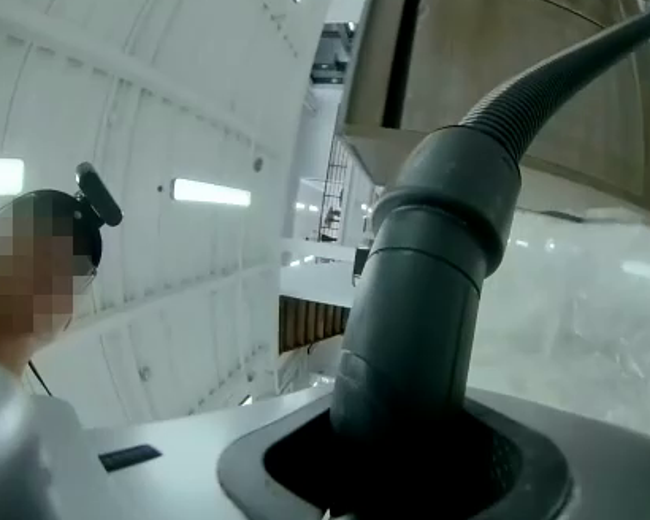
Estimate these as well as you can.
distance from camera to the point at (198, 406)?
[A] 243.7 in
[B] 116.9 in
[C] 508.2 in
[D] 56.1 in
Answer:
B
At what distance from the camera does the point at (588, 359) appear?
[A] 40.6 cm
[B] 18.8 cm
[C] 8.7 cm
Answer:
A
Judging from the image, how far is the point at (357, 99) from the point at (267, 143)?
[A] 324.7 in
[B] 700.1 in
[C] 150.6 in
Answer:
C
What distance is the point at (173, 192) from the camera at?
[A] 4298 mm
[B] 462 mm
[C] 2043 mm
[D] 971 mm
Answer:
C
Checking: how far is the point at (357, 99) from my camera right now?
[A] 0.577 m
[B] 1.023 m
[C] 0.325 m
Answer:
C
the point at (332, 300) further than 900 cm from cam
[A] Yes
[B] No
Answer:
B
